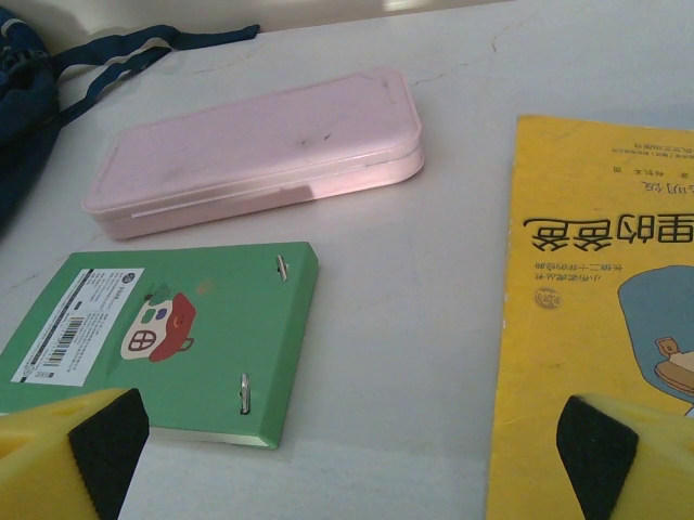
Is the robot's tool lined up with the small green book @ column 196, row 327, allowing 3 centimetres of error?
no
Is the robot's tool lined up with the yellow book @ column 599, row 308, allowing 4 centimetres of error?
no
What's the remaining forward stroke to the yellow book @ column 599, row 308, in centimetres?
~6.3 centimetres
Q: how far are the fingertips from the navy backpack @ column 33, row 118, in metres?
~0.385 metres
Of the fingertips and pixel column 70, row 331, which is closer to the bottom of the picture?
the fingertips
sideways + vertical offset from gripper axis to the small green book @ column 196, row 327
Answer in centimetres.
6.7 centimetres left, then 3.8 centimetres down
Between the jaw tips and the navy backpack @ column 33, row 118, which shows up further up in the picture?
the navy backpack @ column 33, row 118
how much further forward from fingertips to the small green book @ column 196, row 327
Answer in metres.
~0.084 metres
